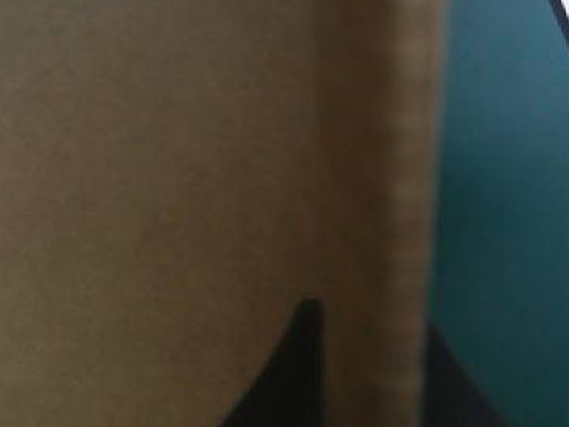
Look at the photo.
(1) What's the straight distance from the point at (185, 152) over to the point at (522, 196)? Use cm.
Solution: roughly 8.0 cm
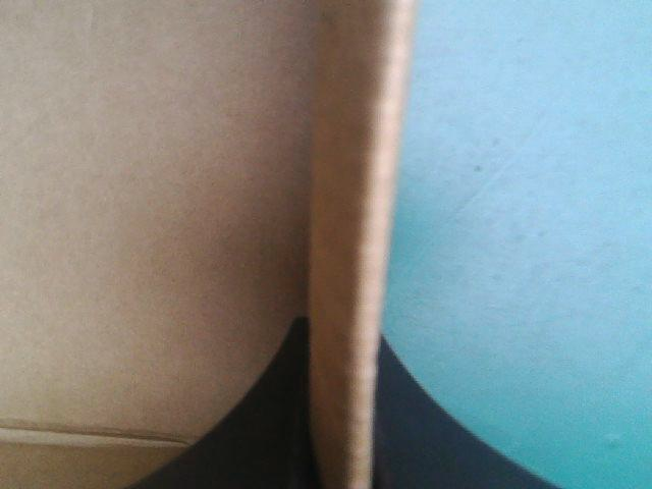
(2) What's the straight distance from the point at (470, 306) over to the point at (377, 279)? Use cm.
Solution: roughly 3.4 cm
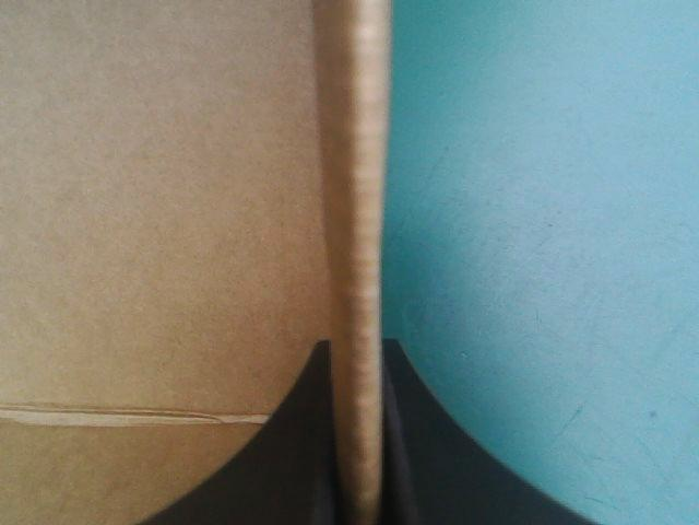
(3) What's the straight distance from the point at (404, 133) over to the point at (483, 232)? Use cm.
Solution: roughly 8.3 cm
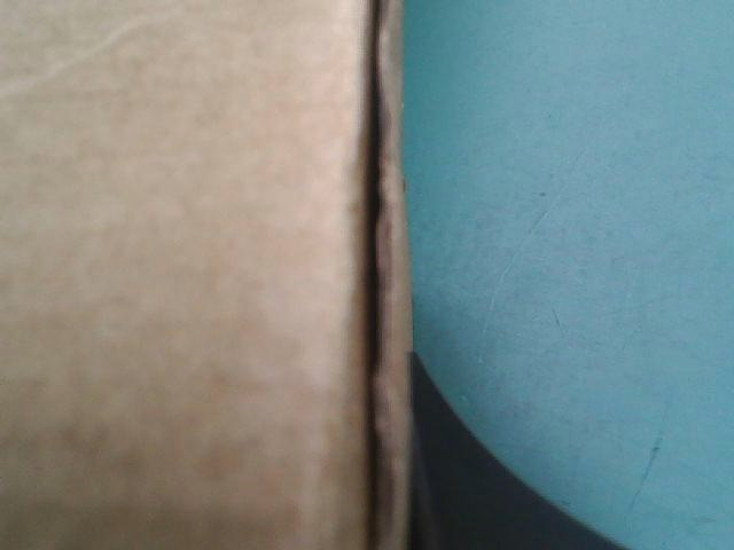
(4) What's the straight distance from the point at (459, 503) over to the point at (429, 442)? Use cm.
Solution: roughly 1.6 cm
